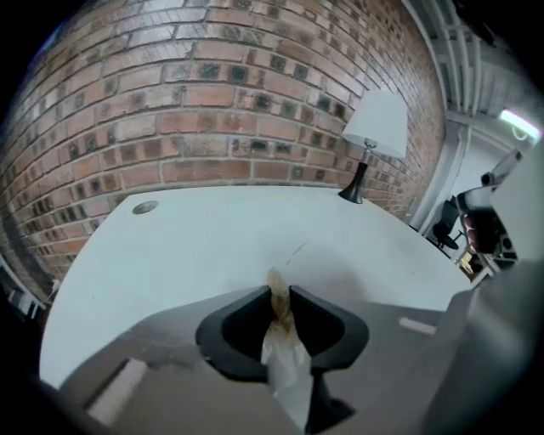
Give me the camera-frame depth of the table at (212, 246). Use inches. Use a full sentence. Along the camera's viewing axis, the table at (212, 246) is 6.0 inches out.
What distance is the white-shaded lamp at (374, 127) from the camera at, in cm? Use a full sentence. In camera coordinates, the white-shaded lamp at (374, 127) has a depth of 24.2 centimetres.
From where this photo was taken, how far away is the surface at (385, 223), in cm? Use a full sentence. The camera sees the surface at (385, 223) at a depth of 30.0 centimetres.
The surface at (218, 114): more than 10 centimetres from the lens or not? yes
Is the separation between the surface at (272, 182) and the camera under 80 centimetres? yes
